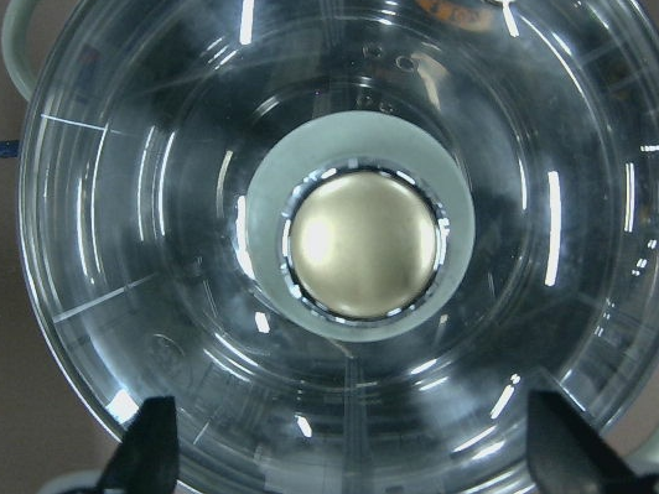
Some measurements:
Query: I'm trying to aim at the lid at x=358, y=155 — tell me the sideways and up/down shift.
A. right: 0.2cm, up: 7.1cm
B. right: 0.2cm, down: 7.1cm
Result: A
